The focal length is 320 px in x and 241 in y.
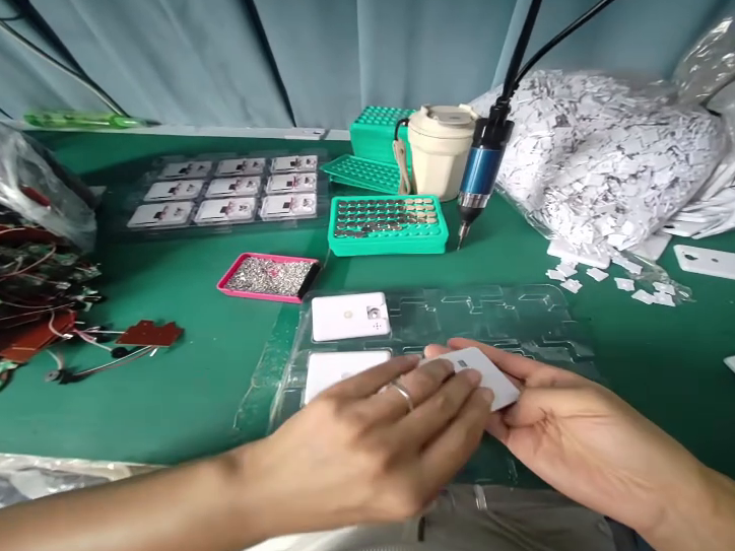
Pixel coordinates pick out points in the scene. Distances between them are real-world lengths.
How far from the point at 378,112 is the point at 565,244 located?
15.09 inches

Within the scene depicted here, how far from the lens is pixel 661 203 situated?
1.052 feet

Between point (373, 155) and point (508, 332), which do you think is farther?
point (373, 155)

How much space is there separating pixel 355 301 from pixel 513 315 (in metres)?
0.16

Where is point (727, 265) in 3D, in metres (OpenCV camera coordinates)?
(0.424, -0.014, 0.333)

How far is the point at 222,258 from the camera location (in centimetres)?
40.1

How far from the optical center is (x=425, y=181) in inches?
15.94

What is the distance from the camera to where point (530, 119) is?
344 millimetres

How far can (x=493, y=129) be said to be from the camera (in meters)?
0.23

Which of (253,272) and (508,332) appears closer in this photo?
(508,332)

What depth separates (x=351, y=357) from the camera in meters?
0.29

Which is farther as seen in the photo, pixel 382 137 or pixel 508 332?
pixel 382 137

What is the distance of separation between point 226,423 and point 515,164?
0.46 meters

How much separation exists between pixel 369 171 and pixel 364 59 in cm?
24.1

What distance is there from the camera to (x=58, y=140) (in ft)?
2.09

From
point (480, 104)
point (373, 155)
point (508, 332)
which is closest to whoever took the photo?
point (508, 332)

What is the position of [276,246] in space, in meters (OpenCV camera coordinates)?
(-0.111, -0.050, 0.409)

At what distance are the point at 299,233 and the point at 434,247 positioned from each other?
0.18 m

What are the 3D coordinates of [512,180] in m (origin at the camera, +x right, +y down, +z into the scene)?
(0.188, -0.163, 0.383)

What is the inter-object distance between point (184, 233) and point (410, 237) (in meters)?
0.29

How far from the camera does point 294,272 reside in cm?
37.1

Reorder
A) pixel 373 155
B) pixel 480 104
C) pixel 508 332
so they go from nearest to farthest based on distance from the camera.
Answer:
pixel 508 332
pixel 480 104
pixel 373 155

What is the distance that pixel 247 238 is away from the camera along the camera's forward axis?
417 mm
